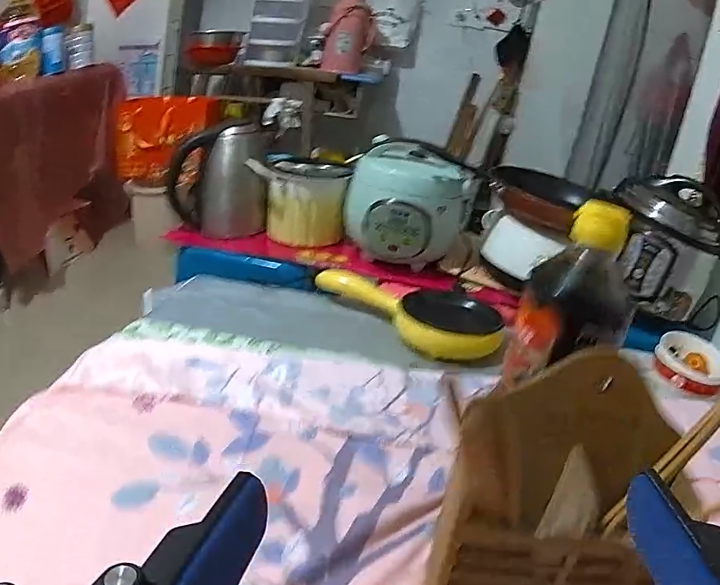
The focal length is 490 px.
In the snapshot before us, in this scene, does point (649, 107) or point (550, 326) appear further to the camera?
point (649, 107)

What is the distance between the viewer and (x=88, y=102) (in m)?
1.566

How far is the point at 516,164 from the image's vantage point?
2.131 m

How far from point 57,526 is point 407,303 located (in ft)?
1.675

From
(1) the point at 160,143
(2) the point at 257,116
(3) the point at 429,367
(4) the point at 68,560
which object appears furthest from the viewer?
(2) the point at 257,116

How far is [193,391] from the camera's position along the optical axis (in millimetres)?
476

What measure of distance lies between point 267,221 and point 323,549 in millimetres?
754

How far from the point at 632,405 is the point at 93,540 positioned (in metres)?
0.384

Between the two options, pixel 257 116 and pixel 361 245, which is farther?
pixel 257 116

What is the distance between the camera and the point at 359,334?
2.199ft

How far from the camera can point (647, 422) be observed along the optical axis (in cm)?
24.6

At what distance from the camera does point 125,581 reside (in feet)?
0.223

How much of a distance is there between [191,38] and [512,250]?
169.9 centimetres

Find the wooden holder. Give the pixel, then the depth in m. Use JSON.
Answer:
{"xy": [546, 493], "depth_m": 0.269}

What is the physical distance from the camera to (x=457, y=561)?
0.230 metres

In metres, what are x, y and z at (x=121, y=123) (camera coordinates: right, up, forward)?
(-0.989, 0.693, 1.731)

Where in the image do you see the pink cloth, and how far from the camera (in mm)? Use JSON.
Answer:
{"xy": [115, 438], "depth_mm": 396}

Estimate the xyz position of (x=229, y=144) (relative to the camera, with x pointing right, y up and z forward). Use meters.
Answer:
(-0.258, 0.286, 0.888)

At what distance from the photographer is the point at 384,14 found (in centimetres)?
196.0
